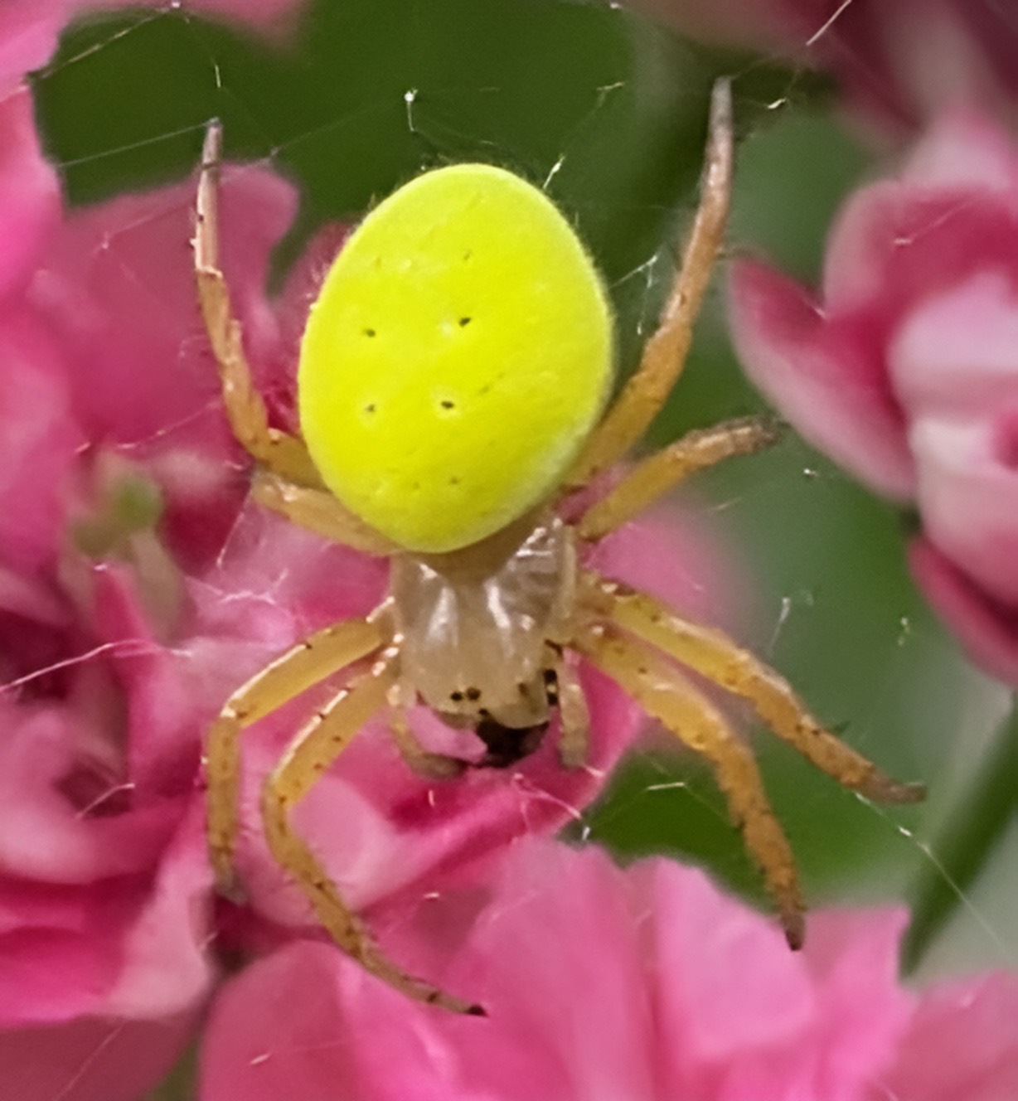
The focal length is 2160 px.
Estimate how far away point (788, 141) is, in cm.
3.6
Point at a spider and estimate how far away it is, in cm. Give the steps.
Pixel: (484, 516)
Opposite edges: (425, 173), (477, 1012)
Apparent span = sqrt((477 - 425)^2 + (1012 - 173)^2) = 841 px
Physical span: about 1.3 cm
Distance = focal length * physical span / apparent span = 2160 * 1.3 / 841 = 3.3 cm
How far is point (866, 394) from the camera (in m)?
0.04
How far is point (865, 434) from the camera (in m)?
0.04
